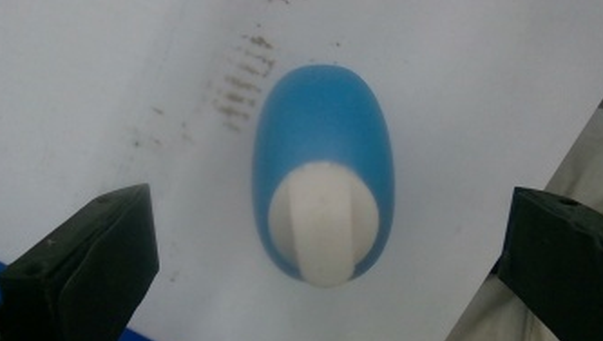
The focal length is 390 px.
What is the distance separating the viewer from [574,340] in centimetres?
7.6

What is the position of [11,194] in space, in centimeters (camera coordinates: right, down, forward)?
(-24.2, 2.0, 31.8)

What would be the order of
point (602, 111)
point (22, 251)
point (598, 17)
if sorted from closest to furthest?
point (598, 17)
point (22, 251)
point (602, 111)

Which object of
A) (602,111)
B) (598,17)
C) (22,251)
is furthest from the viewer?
(602,111)

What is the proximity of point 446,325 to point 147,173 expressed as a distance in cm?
27.0

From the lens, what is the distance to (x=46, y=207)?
0.318 metres

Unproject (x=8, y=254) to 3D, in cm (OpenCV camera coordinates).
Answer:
(-25.2, 7.2, 32.6)

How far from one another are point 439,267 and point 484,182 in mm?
75

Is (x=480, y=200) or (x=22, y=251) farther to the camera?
(x=22, y=251)

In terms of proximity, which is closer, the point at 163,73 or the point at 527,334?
the point at 163,73

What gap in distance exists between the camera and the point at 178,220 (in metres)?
0.315

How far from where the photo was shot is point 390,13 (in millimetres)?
283

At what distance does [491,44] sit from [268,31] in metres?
0.160

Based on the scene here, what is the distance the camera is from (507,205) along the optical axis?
0.998 ft

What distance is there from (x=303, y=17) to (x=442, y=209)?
178 millimetres

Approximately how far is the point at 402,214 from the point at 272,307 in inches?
5.13

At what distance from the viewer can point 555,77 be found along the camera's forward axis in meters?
0.286

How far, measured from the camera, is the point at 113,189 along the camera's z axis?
313 mm

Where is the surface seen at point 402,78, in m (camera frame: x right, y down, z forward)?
(0.074, -0.067, 0.290)

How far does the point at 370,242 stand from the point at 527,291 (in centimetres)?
4.2

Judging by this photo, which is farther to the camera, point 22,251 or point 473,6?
point 22,251

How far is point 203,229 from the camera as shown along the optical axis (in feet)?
1.033

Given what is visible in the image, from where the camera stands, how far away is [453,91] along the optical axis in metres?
0.290
